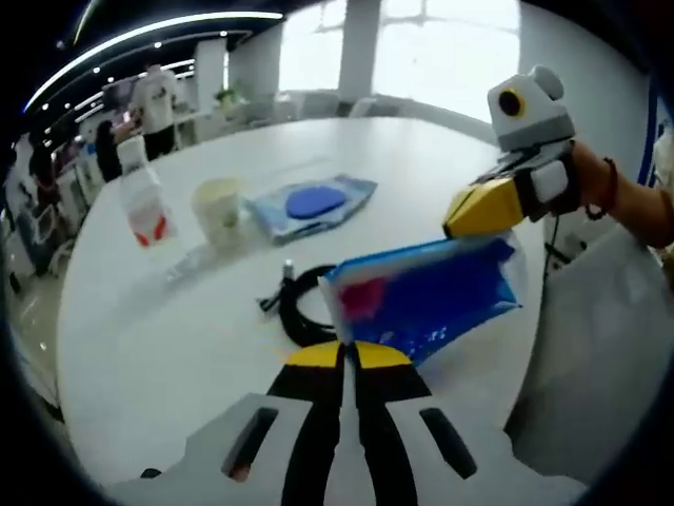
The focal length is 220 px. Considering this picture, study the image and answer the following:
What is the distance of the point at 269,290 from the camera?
229 millimetres

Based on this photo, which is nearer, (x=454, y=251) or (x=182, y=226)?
(x=454, y=251)

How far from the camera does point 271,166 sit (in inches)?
19.99

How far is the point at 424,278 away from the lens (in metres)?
0.112

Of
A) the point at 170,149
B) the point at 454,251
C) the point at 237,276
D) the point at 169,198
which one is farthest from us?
the point at 170,149

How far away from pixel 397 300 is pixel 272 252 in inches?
7.98

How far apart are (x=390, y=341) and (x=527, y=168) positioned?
0.134 meters

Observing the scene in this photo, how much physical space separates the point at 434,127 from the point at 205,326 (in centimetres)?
186.1

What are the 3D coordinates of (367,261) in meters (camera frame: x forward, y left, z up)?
(0.110, -0.010, -0.007)

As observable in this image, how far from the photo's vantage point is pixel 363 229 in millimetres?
328

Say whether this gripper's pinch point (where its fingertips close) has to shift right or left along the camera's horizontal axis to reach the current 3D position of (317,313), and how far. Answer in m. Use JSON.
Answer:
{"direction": "left", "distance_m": 0.026}

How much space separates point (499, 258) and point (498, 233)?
0.016m

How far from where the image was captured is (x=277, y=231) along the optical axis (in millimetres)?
284

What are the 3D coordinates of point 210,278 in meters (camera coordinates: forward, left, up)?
(0.229, 0.162, -0.038)

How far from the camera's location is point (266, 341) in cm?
18.4

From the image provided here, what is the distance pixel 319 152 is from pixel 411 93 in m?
2.275

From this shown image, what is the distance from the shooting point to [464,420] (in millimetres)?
129

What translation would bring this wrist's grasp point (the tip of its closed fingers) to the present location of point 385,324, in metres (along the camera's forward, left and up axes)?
(-0.010, -0.024, 0.009)

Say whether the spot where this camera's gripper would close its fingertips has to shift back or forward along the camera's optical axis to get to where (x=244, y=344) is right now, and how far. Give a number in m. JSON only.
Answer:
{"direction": "forward", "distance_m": 0.053}

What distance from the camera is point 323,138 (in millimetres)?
750

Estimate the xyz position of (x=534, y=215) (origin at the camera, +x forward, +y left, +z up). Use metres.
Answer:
(0.102, -0.117, 0.019)

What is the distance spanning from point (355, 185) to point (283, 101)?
2.790 m

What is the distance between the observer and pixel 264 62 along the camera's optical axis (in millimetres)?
3261

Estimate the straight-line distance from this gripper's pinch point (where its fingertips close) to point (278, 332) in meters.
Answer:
0.096

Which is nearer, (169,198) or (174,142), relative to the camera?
(169,198)

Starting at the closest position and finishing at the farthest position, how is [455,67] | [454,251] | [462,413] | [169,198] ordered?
[454,251] < [462,413] < [169,198] < [455,67]

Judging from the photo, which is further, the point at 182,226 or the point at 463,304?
the point at 182,226
